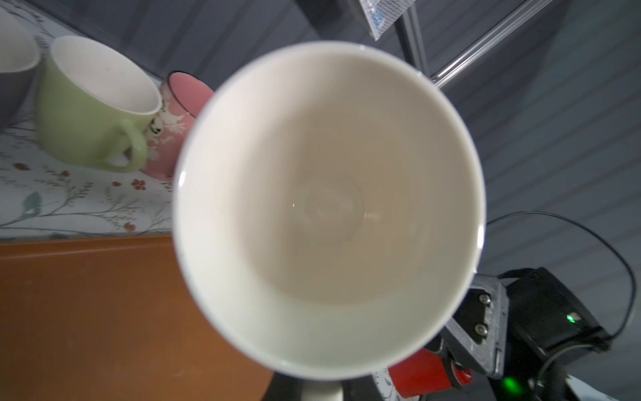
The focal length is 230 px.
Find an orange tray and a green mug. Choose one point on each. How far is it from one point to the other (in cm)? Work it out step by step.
Orange tray: at (108, 333), depth ≈ 19.8 cm
Green mug: at (98, 99), depth ≈ 19.5 cm
Gap across the image ≈ 19.2 cm
Depth gap = 19.8 - 19.5 = 0.3 cm
Total distance = √(gap across the image² + depth gap²) = √(19.2² + 0.3²) = 19.2 cm
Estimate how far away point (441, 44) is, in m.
0.638
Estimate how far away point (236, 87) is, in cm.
5.8
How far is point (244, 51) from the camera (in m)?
0.472
